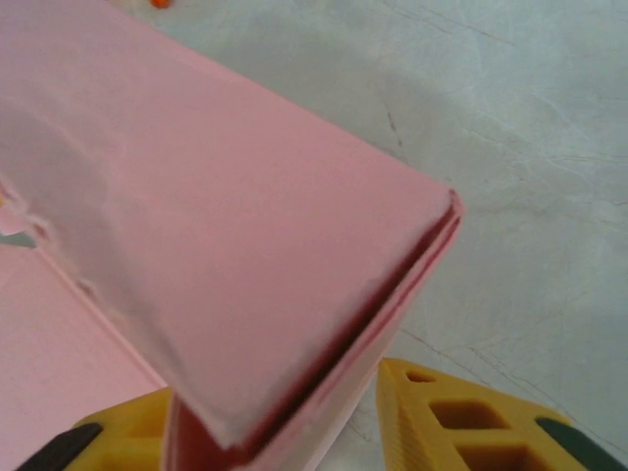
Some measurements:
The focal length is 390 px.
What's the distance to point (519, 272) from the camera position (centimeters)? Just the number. 13.2
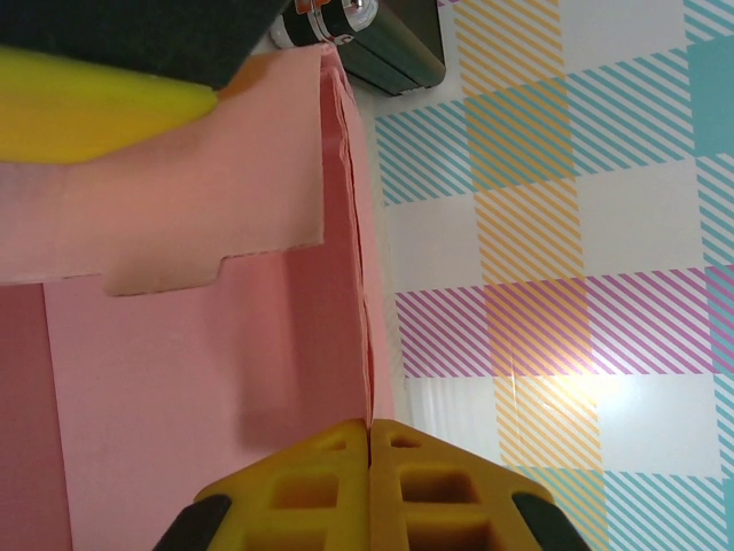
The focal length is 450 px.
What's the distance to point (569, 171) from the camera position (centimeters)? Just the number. 38.2
